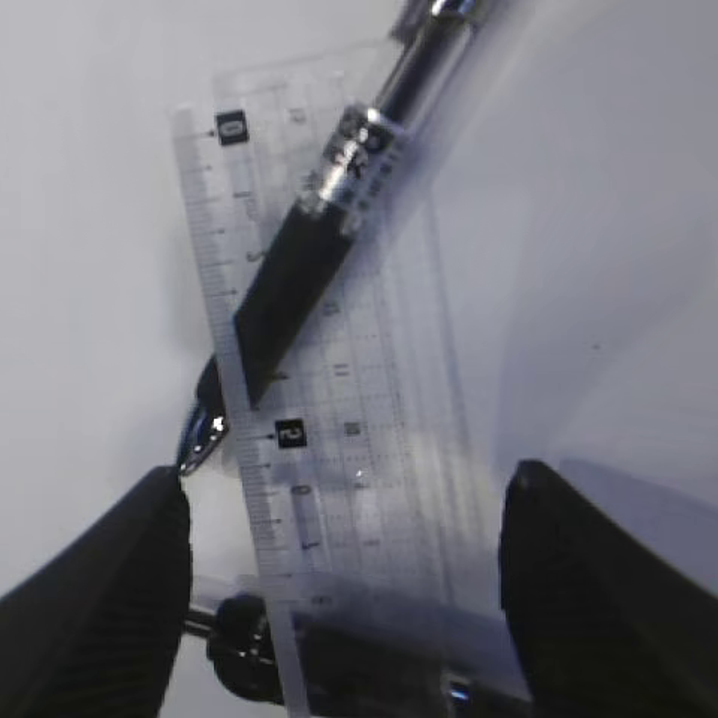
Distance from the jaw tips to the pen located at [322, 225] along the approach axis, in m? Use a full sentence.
Only counting the approach direction, the pen located at [322, 225] is forward of the fingertip plane by 0.013 meters.
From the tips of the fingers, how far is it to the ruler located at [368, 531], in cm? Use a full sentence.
Measured at the fingertips, my distance to the ruler located at [368, 531] is 1.3 centimeters.
